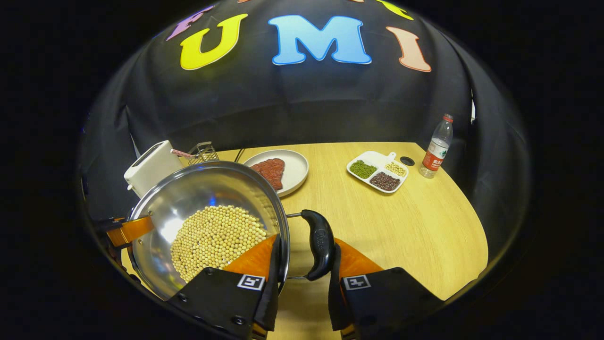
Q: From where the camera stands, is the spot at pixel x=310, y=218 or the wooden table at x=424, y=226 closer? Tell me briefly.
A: That's the spot at pixel x=310, y=218.
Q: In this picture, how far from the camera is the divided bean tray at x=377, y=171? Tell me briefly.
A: About 15.6 inches from the camera.
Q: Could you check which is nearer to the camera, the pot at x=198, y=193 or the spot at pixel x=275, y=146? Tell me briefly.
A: I'd say the pot at x=198, y=193.
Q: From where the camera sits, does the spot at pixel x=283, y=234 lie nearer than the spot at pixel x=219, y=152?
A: Yes.
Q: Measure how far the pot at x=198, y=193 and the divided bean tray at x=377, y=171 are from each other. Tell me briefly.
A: Looks like 17.2 inches.
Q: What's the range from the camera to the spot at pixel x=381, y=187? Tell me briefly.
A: About 13.5 inches from the camera.
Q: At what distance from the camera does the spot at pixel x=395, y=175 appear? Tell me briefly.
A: 14.7 inches or so.
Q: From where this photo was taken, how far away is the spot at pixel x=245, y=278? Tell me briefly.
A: The depth is 2.4 inches.
